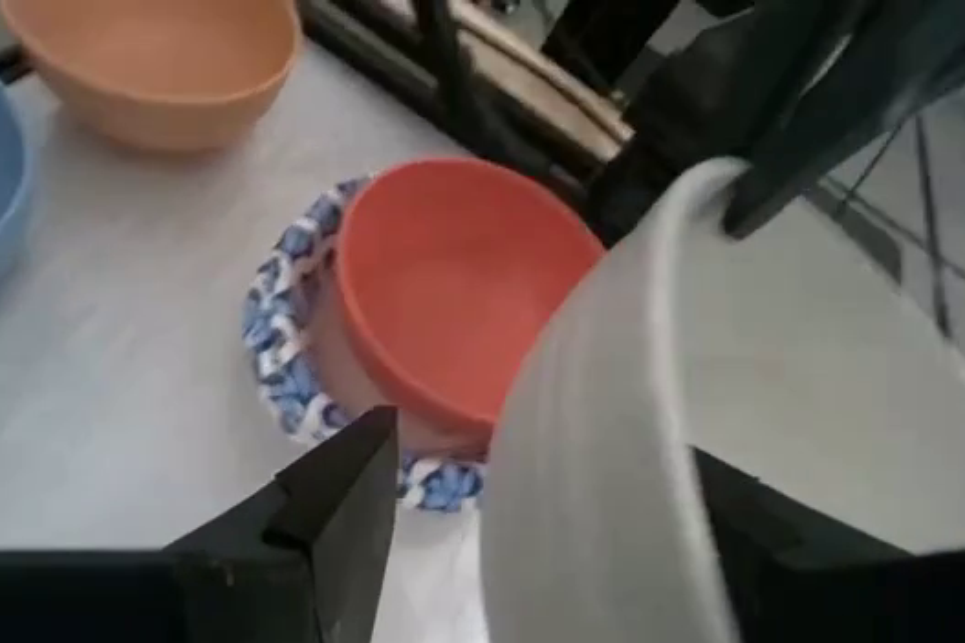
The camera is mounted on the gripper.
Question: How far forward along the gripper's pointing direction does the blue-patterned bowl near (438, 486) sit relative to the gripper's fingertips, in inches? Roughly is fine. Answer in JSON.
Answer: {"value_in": 5}

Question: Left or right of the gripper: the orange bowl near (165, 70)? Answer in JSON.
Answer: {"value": "left"}

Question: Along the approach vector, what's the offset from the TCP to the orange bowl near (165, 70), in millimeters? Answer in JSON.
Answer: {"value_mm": 314}

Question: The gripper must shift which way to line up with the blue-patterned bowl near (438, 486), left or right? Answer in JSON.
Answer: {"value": "left"}

